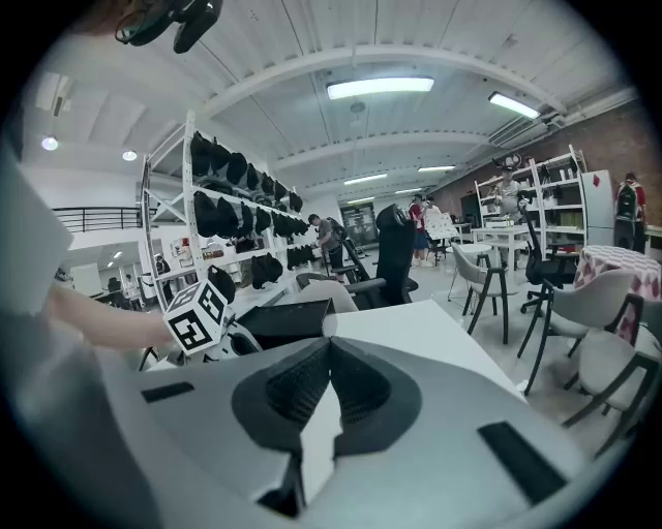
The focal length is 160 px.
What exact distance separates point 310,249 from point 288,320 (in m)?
2.085

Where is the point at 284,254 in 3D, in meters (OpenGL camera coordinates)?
(-0.497, 0.083, -1.647)

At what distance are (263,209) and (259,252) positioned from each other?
0.408 m

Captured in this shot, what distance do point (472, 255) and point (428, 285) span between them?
3.780 ft

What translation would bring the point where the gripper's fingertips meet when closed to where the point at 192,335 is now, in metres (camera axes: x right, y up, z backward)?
(-0.174, -0.043, -0.047)

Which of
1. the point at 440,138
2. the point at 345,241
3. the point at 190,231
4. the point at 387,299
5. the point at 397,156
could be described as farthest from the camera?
the point at 397,156

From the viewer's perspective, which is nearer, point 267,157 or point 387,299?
point 387,299

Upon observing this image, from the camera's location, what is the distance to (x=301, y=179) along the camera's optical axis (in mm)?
3857

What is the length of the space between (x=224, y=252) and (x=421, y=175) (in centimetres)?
533.2

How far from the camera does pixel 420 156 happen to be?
329.9 centimetres

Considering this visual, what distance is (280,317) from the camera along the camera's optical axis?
0.357 meters

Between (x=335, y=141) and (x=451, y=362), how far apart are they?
3384 mm

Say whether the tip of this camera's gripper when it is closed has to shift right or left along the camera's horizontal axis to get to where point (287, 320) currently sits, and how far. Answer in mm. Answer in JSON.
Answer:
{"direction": "left", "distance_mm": 93}

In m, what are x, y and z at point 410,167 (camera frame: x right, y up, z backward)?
(2.347, 2.803, -3.912)

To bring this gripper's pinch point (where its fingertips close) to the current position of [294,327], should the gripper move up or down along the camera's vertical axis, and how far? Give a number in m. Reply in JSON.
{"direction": "down", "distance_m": 0.082}

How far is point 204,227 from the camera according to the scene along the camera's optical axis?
667mm

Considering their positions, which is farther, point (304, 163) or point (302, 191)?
point (302, 191)

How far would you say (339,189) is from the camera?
14.360ft

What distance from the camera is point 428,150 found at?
9.706ft

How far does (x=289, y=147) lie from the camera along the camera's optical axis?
2.436m

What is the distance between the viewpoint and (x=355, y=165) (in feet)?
11.784

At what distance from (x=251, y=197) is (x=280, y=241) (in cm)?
53.6

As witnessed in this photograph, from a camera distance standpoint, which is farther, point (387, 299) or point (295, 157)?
point (295, 157)

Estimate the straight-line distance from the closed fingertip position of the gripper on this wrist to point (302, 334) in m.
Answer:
0.193

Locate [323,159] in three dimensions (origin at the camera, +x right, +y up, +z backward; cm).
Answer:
(-16.8, 228.0, -308.5)

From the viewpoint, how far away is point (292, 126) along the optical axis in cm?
189.6

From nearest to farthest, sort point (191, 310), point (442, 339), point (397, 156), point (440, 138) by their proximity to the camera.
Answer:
point (191, 310) → point (442, 339) → point (440, 138) → point (397, 156)
